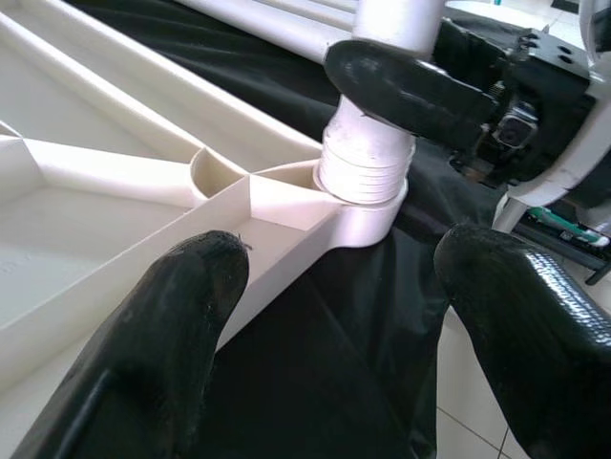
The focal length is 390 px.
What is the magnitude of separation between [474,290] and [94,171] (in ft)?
0.728

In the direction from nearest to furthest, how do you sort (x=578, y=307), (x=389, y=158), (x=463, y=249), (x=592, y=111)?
(x=578, y=307) < (x=463, y=249) < (x=592, y=111) < (x=389, y=158)

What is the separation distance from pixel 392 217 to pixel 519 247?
0.169m

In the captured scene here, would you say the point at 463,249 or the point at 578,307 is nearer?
the point at 578,307

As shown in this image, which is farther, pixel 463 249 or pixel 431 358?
pixel 431 358

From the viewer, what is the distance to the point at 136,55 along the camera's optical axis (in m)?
0.333

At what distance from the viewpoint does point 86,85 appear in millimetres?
296

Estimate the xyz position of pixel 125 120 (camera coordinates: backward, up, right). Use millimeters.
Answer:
(-282, 77, -135)

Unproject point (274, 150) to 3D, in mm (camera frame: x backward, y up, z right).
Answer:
(-279, 55, -26)

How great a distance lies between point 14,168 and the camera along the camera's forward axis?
8.70 inches

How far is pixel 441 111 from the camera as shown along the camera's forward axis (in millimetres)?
141

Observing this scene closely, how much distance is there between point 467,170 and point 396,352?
0.352 ft

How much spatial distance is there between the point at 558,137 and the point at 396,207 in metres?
0.108

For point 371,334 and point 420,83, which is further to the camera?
point 371,334

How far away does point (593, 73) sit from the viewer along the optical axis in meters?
0.137

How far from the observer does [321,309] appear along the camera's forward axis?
214mm

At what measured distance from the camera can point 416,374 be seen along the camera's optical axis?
0.700 feet

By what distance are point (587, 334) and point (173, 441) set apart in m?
0.067

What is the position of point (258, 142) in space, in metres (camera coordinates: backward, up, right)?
(-0.285, 0.062, -0.038)

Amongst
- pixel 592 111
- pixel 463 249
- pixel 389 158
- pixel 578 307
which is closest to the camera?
pixel 578 307

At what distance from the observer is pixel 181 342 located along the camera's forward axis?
6.3 cm

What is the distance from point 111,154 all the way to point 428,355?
21.7 centimetres

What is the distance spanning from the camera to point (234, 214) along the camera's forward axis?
221 mm
